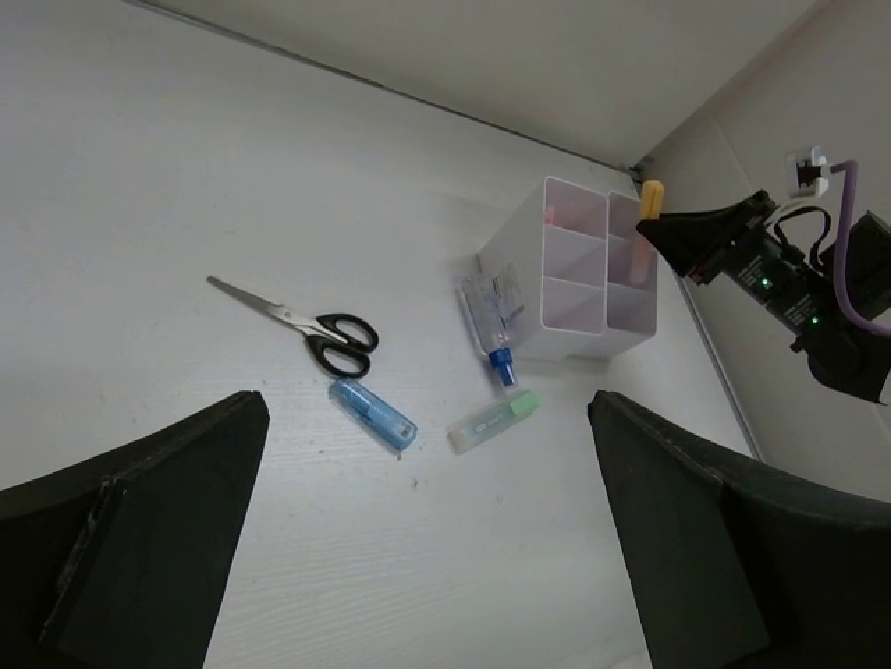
<question>The scissors: left or right of the hand?</question>
<answer>left</answer>
<question>how far till the fingertips are even with the scissors
Answer in inches.</question>
<answer>9.0 in</answer>
